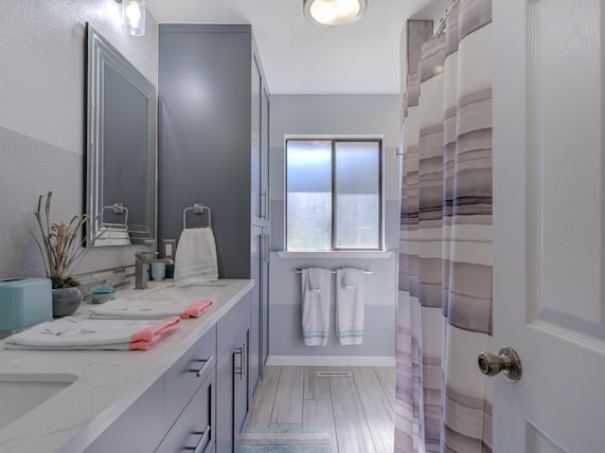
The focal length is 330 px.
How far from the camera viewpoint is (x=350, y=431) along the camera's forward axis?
199cm

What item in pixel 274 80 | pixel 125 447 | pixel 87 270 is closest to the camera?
pixel 125 447

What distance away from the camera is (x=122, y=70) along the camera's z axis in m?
1.58

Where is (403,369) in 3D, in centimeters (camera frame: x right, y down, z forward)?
(48, 68, 158)

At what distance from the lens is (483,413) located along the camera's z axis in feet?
3.26

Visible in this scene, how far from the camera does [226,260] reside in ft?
6.45

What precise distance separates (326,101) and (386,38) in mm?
956

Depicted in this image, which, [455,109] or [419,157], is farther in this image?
[419,157]

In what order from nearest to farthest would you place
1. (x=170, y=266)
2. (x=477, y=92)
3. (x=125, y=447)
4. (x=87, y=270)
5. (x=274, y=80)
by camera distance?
(x=125, y=447) < (x=477, y=92) < (x=87, y=270) < (x=170, y=266) < (x=274, y=80)

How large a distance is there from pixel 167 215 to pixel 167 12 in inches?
44.7

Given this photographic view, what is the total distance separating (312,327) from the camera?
288 cm

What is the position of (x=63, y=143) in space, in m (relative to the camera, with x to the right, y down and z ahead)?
(-0.86, -0.30, 1.21)

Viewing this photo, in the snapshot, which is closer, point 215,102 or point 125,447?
point 125,447

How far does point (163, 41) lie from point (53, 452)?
2148 millimetres

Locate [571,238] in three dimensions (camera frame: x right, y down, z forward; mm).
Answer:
(461, 21, 567)

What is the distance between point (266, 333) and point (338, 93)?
2.18 meters

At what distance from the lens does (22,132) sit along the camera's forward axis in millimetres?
1029

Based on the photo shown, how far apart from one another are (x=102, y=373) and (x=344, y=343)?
96.9 inches

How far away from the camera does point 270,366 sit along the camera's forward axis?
9.54ft

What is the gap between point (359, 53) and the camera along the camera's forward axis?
229 cm

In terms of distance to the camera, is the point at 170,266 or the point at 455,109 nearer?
the point at 455,109

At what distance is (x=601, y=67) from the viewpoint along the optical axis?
513 millimetres

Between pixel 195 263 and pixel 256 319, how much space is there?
2.26ft
